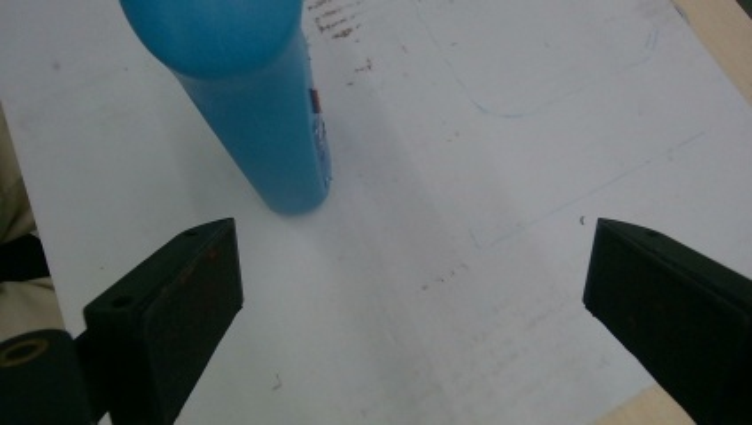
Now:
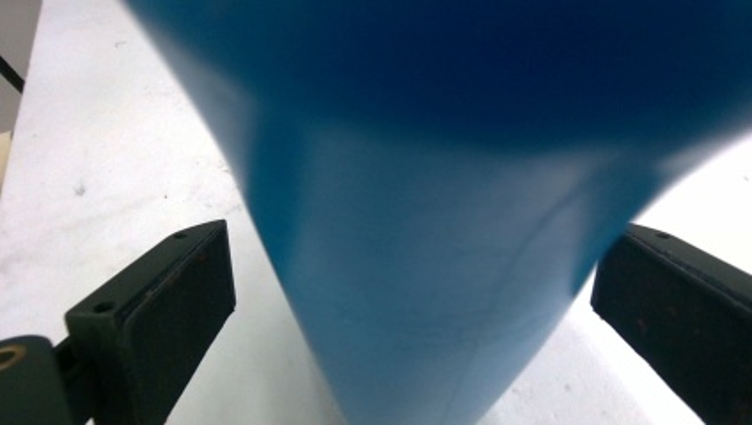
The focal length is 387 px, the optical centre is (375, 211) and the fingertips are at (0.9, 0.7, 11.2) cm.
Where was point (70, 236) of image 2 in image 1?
[62, 101]
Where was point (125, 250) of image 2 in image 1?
[108, 109]
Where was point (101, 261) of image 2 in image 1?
[94, 117]
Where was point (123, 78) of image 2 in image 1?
out of view
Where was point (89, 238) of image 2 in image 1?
[78, 101]
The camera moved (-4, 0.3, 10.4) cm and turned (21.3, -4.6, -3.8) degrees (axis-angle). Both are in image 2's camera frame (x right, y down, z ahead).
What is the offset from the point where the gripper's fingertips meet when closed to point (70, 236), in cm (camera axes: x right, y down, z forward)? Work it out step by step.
In image 1: (62, 101)
Lens distortion: small
Corrected for the turn = (62, 101) rotated by (-21.3, 4.6, 3.8) degrees = (124, 232)
Disparity in x = 124 - 70 = 54 px
Pixels from centre = 124 - 375 = -251 px
Depth = (focal length × move right - pixels from centre × move ahead) / disparity = (387 × (-4) - (-251) × 10.4) / 54 = (-1548 - (-2610.4)) / 54 = 1062.4 / 54 = 19.7 cm
Right of the camera ≈ -15.8 cm
Down from the camera ≈ 1.3 cm
From the fingertips = (right, down, depth) - fingertips = (-15.8, 1.3, 19.7) - (0.9, 0.7, 11.2) = (-16.7, 0.6, 8.5) cm
Between the fingers? no
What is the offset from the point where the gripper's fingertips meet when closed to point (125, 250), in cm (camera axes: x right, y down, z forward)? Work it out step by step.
In image 1: (108, 109)
Lens distortion: small
Corrected for the turn = (108, 109) rotated by (-21.3, 4.6, 3.8) degrees = (161, 242)
Disparity in x = 161 - 125 = 36 px
Pixels from centre = 161 - 375 = -214 px
Depth = (focal length × move right - pixels from centre × move ahead) / disparity = (387 × (-4) - (-214) × 10.4) / 36 = (-1548 - (-2225.6)) / 36 = 677.6 / 36 = 18.8 cm
Right of the camera ≈ -12.3 cm
Down from the camera ≈ 1.9 cm
From the fingertips = (right, down, depth) - fingertips = (-12.3, 1.9, 18.8) - (0.9, 0.7, 11.2) = (-13.2, 1.2, 7.6) cm
Between the fingers? no
